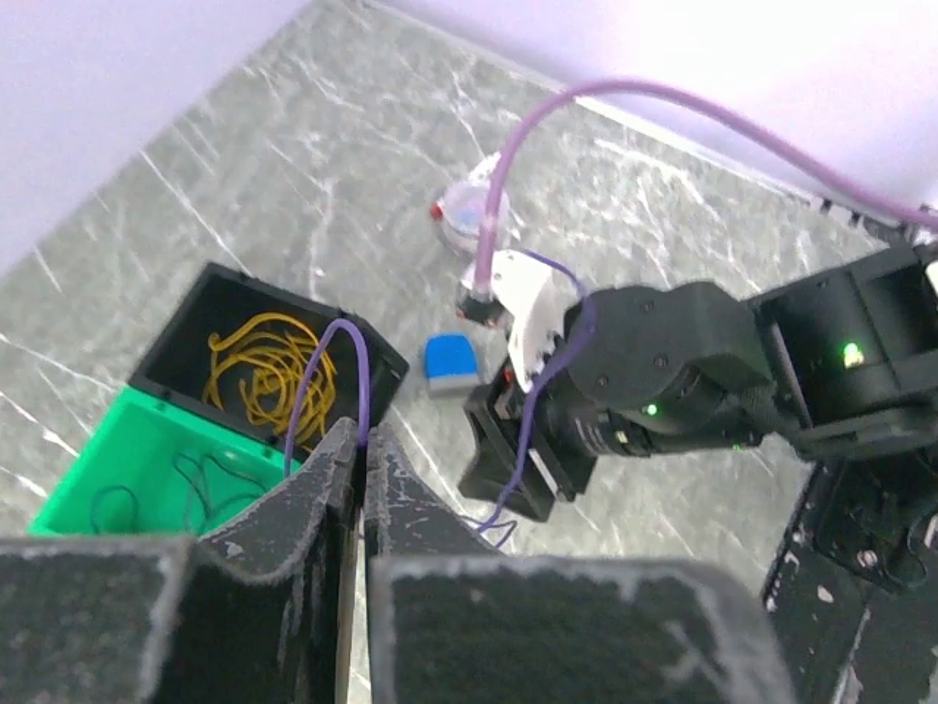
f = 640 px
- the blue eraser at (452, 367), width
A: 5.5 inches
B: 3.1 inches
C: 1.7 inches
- C: 1.7 inches
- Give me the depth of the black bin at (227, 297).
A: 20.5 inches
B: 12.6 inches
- A: 20.5 inches
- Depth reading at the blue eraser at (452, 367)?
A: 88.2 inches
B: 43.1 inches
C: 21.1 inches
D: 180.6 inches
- C: 21.1 inches
